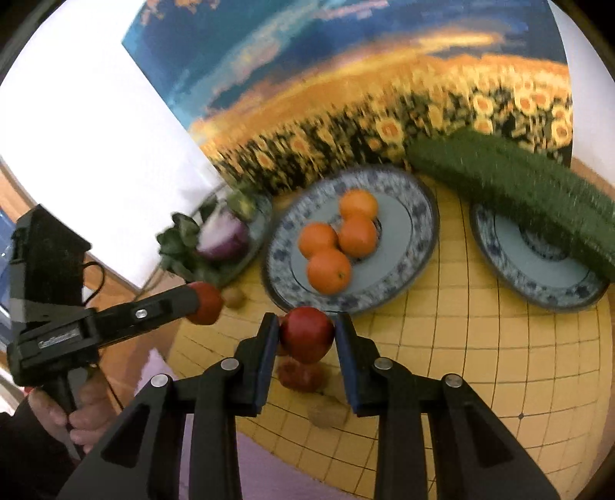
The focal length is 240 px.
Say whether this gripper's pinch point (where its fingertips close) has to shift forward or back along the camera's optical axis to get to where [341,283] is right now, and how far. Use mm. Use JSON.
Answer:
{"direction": "forward", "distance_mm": 47}

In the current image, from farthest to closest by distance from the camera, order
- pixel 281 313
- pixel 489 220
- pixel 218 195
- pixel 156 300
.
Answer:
1. pixel 218 195
2. pixel 281 313
3. pixel 489 220
4. pixel 156 300

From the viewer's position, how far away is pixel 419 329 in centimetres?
14.6

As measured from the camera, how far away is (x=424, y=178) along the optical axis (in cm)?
21.9

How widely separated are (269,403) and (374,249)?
0.520 feet

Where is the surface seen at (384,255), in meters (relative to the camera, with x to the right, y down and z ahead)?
(0.063, -0.002, 0.189)

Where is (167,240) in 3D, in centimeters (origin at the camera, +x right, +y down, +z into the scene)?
(-18.6, -2.3, 27.2)

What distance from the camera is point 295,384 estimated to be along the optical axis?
5.67 inches

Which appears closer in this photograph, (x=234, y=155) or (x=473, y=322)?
(x=473, y=322)

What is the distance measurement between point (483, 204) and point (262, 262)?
220mm

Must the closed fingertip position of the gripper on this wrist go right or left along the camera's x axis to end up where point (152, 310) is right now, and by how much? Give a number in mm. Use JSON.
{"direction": "left", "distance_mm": 94}

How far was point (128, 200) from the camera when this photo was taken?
368 mm

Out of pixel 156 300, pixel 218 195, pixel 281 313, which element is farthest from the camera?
pixel 218 195

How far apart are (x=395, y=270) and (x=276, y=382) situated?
0.133 m

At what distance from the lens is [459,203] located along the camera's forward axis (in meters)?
0.181

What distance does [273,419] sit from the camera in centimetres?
15.7

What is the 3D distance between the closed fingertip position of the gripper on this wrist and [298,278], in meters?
0.095

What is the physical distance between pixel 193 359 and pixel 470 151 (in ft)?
1.151

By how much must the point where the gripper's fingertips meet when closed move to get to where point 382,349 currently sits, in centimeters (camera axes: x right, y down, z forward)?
(5.1, 2.8, 2.3)

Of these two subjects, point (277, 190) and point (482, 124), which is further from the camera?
point (277, 190)

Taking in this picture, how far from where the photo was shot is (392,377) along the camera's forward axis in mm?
70

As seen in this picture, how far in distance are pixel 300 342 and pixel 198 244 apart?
8.37 inches

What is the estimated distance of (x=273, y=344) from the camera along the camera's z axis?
99 mm

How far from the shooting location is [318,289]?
0.182m

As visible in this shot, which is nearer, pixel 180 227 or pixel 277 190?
pixel 180 227

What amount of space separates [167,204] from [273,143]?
28.1cm

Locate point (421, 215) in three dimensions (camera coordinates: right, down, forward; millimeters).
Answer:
(97, -35, 183)
